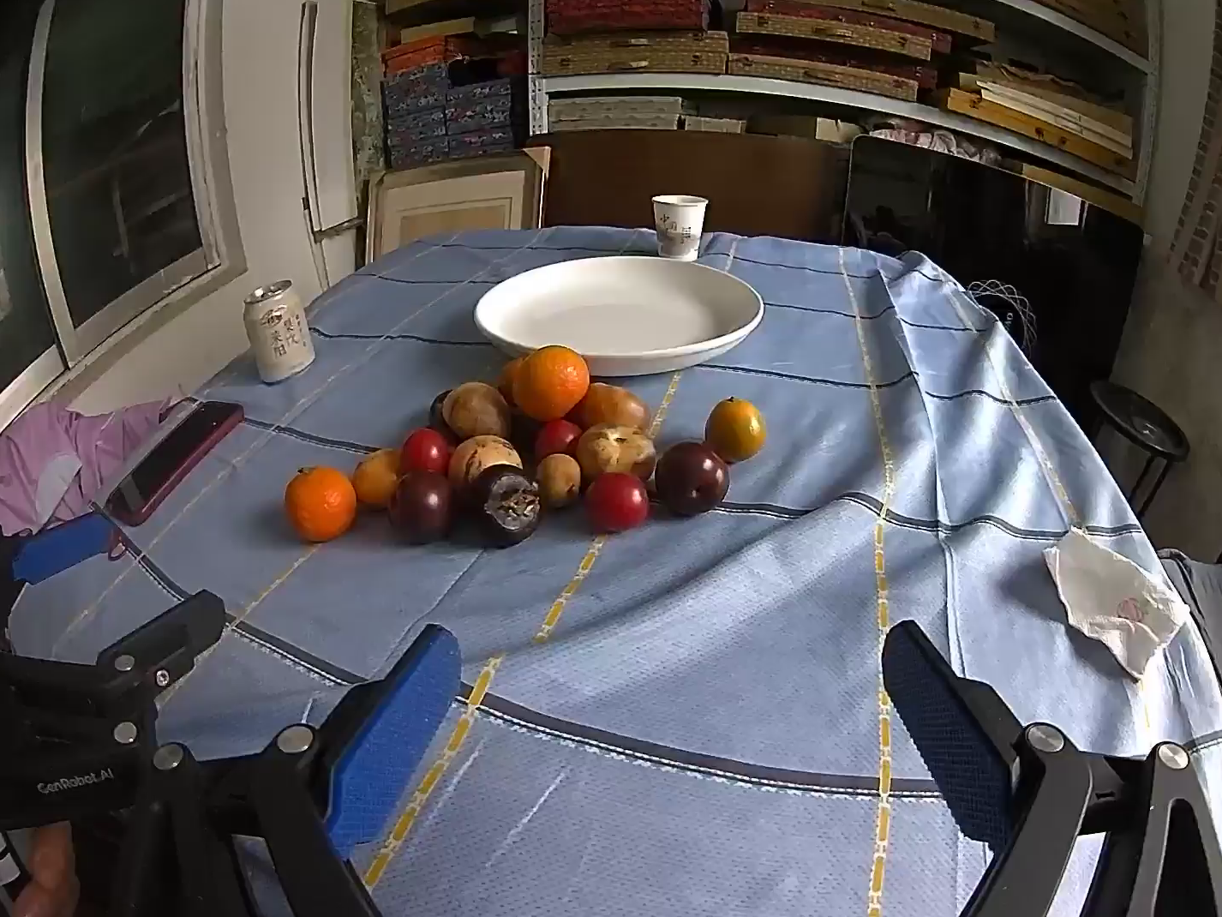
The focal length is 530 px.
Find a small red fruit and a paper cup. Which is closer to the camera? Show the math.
Small red fruit: at (615, 500), depth: about 27.0 cm
Paper cup: at (677, 214), depth: about 62.1 cm
Compare the depths: 27.0 < 62.1
Closer: small red fruit
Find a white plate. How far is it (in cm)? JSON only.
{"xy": [638, 314], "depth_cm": 49.7}
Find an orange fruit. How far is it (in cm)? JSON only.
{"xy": [320, 496], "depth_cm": 24.6}
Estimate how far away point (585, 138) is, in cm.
129.6
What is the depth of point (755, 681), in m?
0.207
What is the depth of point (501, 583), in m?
0.244
